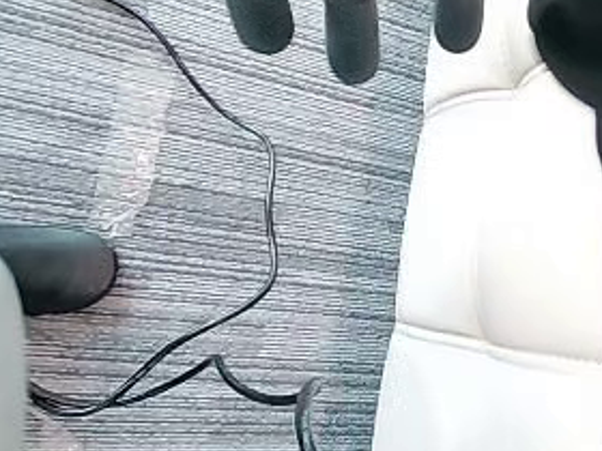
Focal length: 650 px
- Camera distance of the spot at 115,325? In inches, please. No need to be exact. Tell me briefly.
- The estimated depth of the spot at 115,325 from the camera is 25in.
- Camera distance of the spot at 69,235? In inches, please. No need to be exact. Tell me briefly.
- The estimated depth of the spot at 69,235 from the camera is 24in.
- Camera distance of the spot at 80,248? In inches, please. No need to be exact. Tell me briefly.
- The estimated depth of the spot at 80,248 from the camera is 24in.
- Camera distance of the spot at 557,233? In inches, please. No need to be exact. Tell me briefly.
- The estimated depth of the spot at 557,233 from the camera is 16in.
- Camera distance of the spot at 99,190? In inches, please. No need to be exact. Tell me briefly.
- The estimated depth of the spot at 99,190 from the camera is 25in.
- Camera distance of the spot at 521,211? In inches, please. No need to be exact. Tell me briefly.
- The estimated depth of the spot at 521,211 from the camera is 17in.
